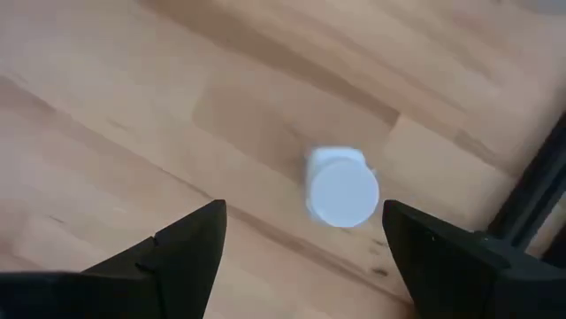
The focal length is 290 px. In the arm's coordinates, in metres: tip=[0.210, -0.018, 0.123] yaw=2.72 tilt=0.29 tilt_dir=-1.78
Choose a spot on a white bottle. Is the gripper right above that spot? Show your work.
White bottle: at (342, 188)
Spot straight below the gripper: (305, 183)
Error right in the picture ≈ 0.021 m
Error up in the picture ≈ 0.000 m
Picture right, in the arm's axes = (cos(yaw), sin(yaw)) = (cos(2.72), sin(2.72)) = (-0.912, 0.409)
Picture up, in the arm's axes = (-sin(yaw), cos(yaw)) = (-0.409, -0.912)
Move = error right · picture right + error up · picture up = 0.021 · (-0.912, 0.409) + 0.000 · (-0.409, -0.912) = (-0.019, 0.009) m
Goal = tip + move = (0.210, -0.018) + (-0.019, 0.009) = (0.191, -0.009) m
Distance to move = √((-0.019)² + 0.009²) = 0.021 m
Lined up (within 0.02 m)? 0.021 ≥ 0.02, so no
